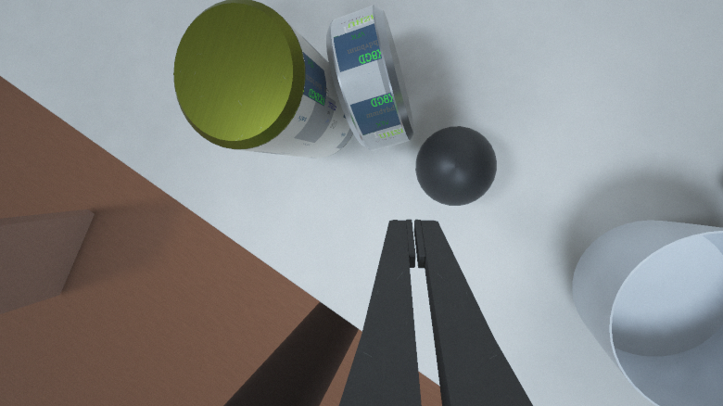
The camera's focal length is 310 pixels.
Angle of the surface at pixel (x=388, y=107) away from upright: 53 degrees
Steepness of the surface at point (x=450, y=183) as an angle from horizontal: 26 degrees
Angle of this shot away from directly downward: 15 degrees
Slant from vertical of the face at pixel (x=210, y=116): 90 degrees
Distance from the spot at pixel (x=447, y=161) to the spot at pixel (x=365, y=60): 75 millimetres
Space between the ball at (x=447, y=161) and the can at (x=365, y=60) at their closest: 9 millimetres
